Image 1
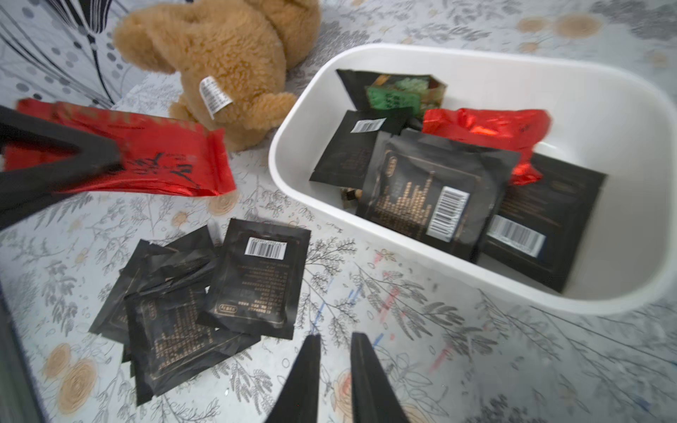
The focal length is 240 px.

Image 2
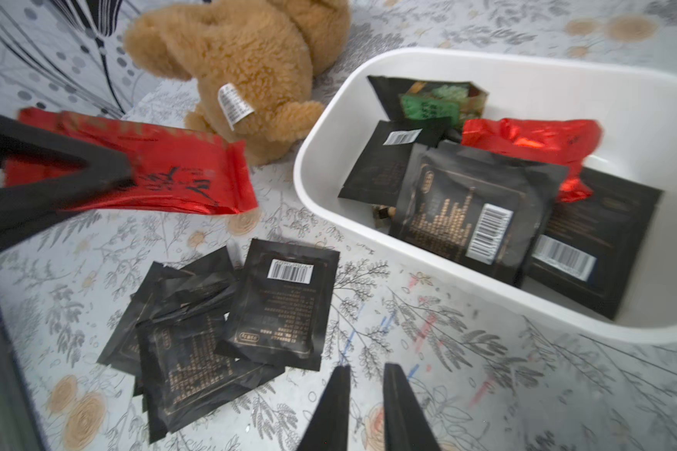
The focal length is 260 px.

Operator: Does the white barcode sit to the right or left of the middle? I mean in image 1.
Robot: Right
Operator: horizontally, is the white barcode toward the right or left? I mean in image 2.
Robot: Right
